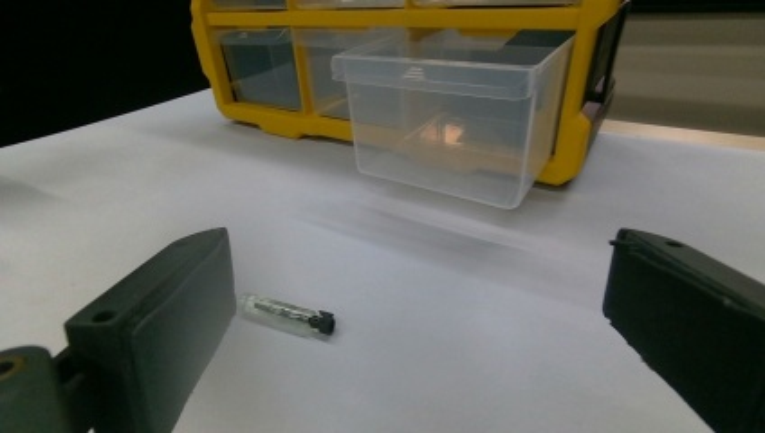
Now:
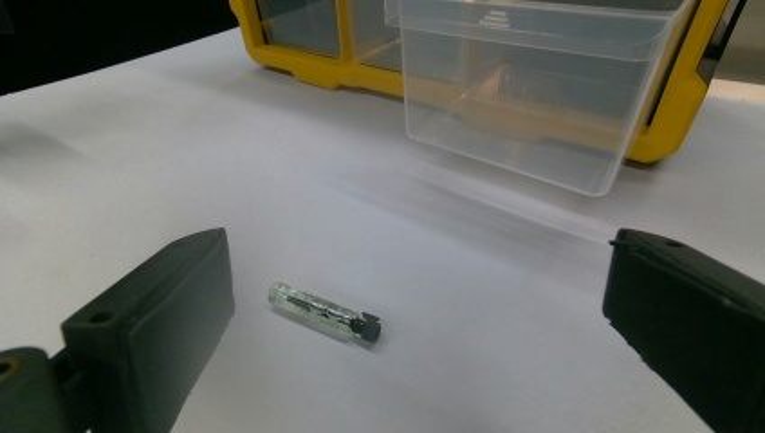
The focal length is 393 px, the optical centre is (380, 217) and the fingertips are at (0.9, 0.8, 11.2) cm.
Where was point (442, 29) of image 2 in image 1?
[378, 82]
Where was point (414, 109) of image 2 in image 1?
[363, 149]
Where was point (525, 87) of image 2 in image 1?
[462, 130]
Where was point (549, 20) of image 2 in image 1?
[453, 73]
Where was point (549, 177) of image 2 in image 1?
[475, 198]
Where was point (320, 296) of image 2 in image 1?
[282, 301]
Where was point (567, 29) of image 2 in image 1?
[466, 79]
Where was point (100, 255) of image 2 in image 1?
[80, 284]
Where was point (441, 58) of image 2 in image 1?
[386, 108]
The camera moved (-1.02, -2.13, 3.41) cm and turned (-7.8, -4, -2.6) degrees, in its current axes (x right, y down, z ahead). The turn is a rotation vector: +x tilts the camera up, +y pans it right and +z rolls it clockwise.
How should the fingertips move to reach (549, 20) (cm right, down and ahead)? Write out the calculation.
Match in image 1: (453, 73)
Lens distortion: small
With the camera's turn undone = (453, 73) rotated by (7.8, 4, 2.6) degrees = (496, 10)
Disparity in x = 496 - 549 = -53 px
Pixels from centre = 496 - 380 = 116 px
Depth = (focal length * move right - pixels from centre * move ahead) / disparity = (393 * (-1.02) - 116 * 3.41) / (-53) = (-400.86 - 395.56) / (-53) = -796.42 / (-53) = 15.0 cm
Right of the camera = (x - centre x) * depth / focal length = (549 - 380) * 15.0 / 393 = 6.5 cm
Down from the camera = (y - centre y) * depth / focal length = (20 - 217) * 15.0 / 393 = -7.5 cm
From the fingertips = (right, down, depth) - fingertips = (6.5, -7.5, 15.0) - (0.9, 0.8, 11.2) = (5.6, -8.3, 3.8) cm
Is that point where the fingertips would close? no
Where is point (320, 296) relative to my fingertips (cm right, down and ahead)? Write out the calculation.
Match in image 1: (282, 301)
Lens distortion: small
With the camera's turn undone = (282, 301) rotated by (7.8, 4, 2.6) degrees = (310, 242)
Disparity in y = 242 - 296 = -54 px
Pixels from centre = 242 - 217 = 25 px
Depth = (focal length * move down - pixels from centre * move ahead) / disparity = (393 * (-2.13) - 25 * 3.41) / (-54) = (-837.09 - 85.25) / (-54) = -922.34 / (-54) = 17.1 cm
Right of the camera = (x - centre x) * depth / focal length = (320 - 380) * 17.1 / 393 = -2.6 cm
Down from the camera = (y - centre y) * depth / focal length = (296 - 217) * 17.1 / 393 = 3.4 cm
From the fingertips = (right, down, depth) - fingertips = (-2.6, 3.4, 17.1) - (0.9, 0.8, 11.2) = (-3.5, 2.6, 5.9) cm
Is that point where the fingertips would close? no
